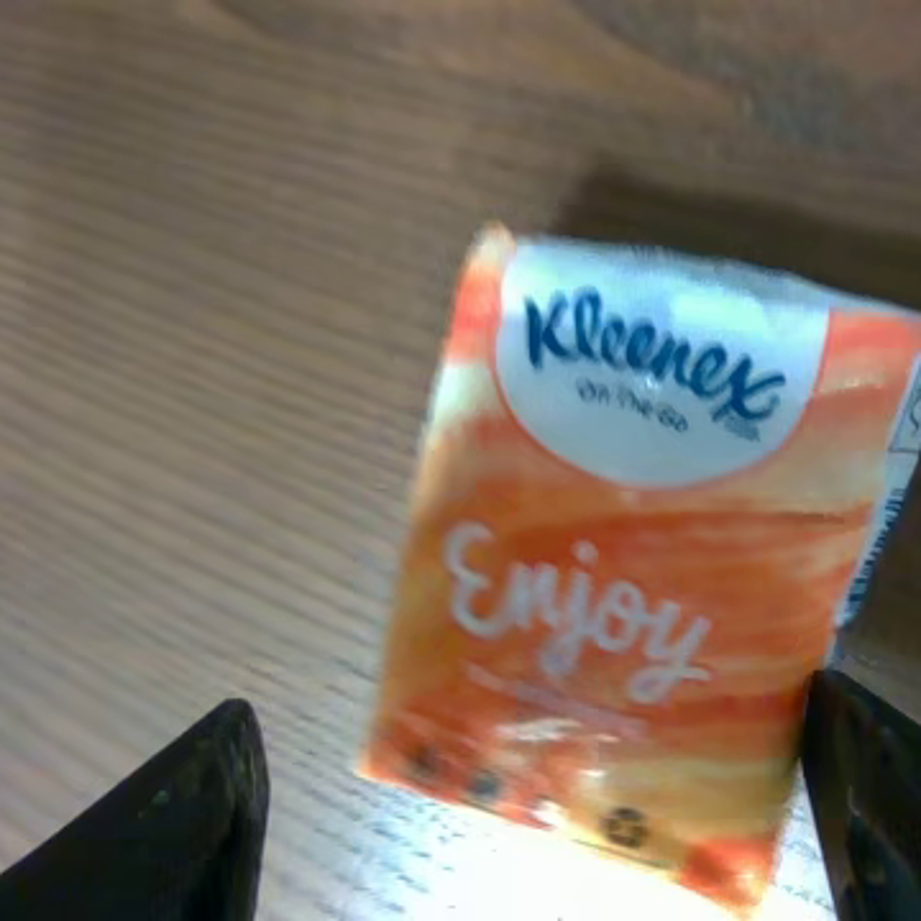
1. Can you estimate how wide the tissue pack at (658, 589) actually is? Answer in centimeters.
about 5.0 centimeters
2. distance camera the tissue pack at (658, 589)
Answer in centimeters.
about 8.9 centimeters
